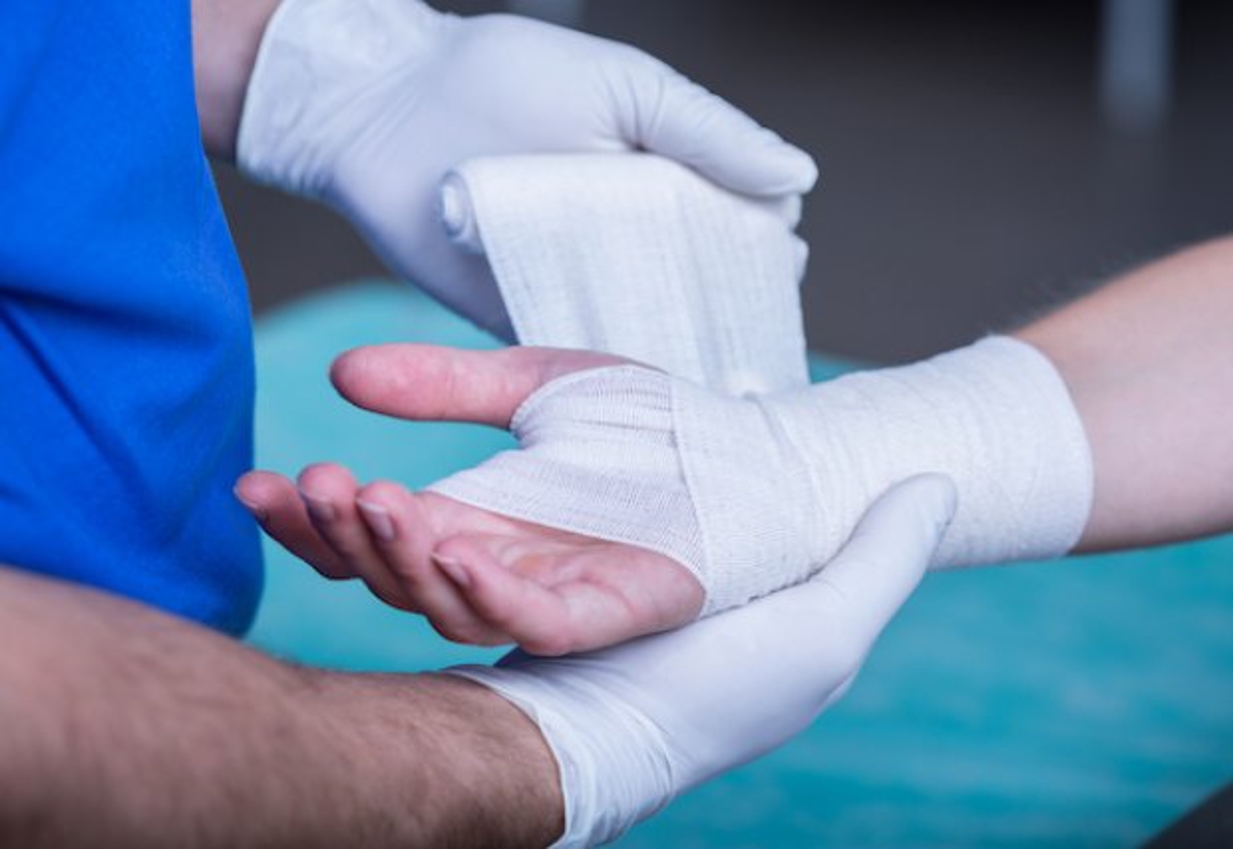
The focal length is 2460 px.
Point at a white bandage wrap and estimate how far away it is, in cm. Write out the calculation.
Position in the image: (796, 462)
Opposite edges: (438, 486), (1088, 456)
Apparent size = sqrt((1088 - 438)^2 + (486 - 456)^2) = 651 px
Actual size: about 18.5 cm
Distance = focal length * actual size / apparent size = 2460 * 18.5 / 651 = 69.9 cm
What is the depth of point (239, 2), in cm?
81.4
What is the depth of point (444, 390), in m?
0.697
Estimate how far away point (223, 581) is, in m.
0.709
